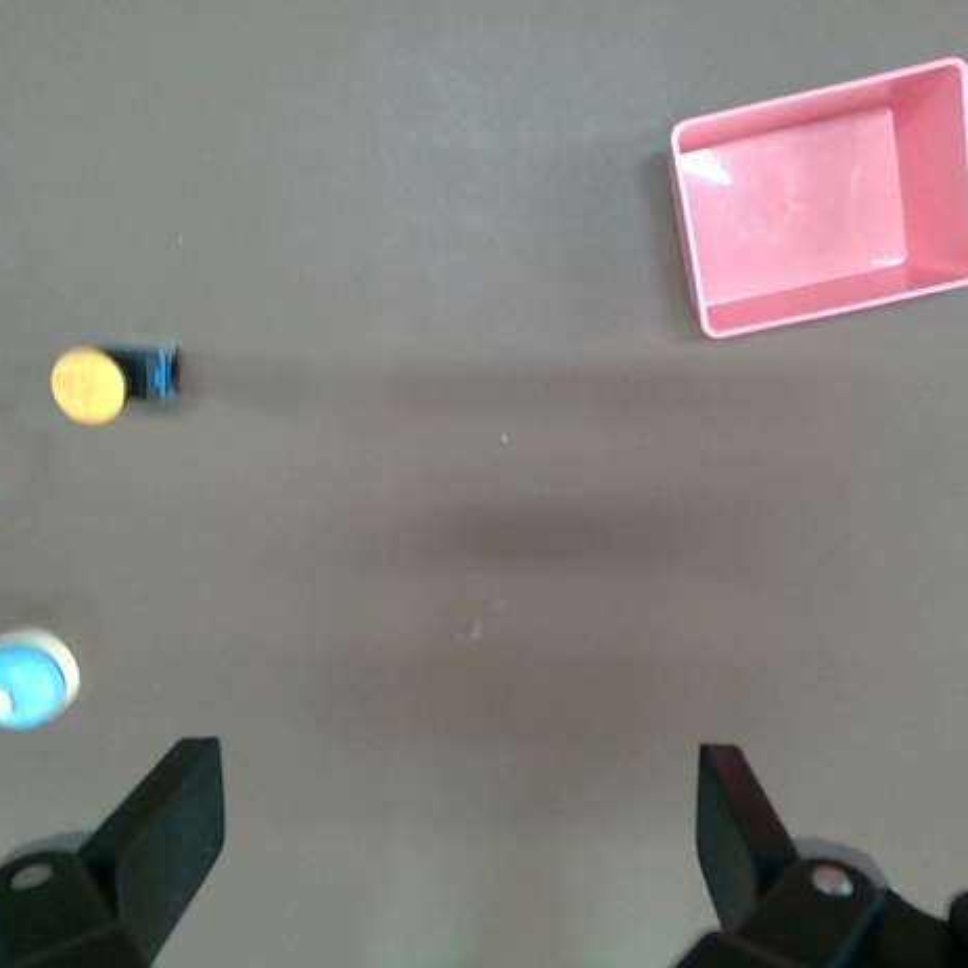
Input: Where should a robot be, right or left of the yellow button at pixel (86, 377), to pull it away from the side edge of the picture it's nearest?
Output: Right
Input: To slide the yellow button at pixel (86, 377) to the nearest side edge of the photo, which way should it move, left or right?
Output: Left
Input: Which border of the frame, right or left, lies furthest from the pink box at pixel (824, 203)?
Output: Left
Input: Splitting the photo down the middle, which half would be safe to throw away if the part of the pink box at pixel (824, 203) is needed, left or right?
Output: Left
